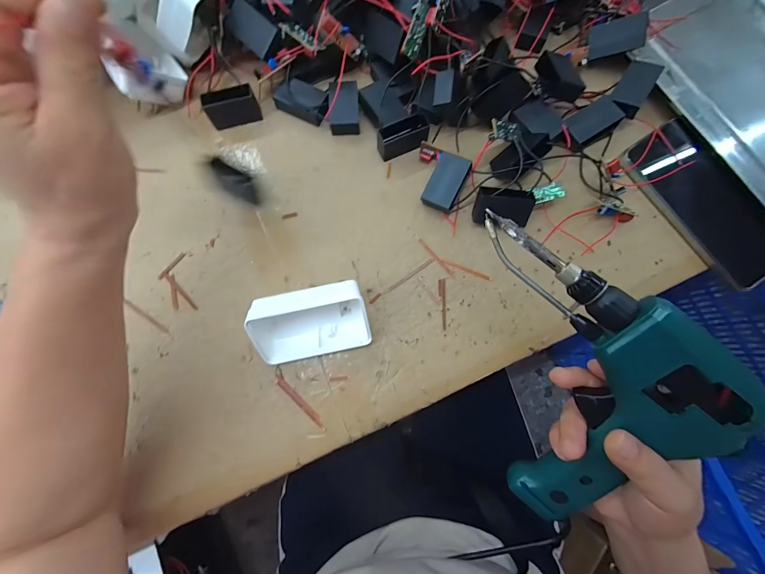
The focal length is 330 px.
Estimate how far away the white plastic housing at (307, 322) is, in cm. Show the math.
Edges: (247, 335), (366, 310)
Real size ~ 10.0 cm
Size in the image = sqrt((366 - 247)**2 + (335 - 310)**2) = 122 px
Depth = focal length * real size / size in the image = 330 * 10.0 / 122 = 27.0 cm
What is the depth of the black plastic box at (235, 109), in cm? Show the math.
Edges: (203, 111), (256, 98)
Real size ~ 5.3 cm
Size in the image = sqrt((256 - 203)**2 + (111 - 98)**2) = 55 px
Depth = focal length * real size / size in the image = 330 * 5.3 / 55 = 31.8 cm
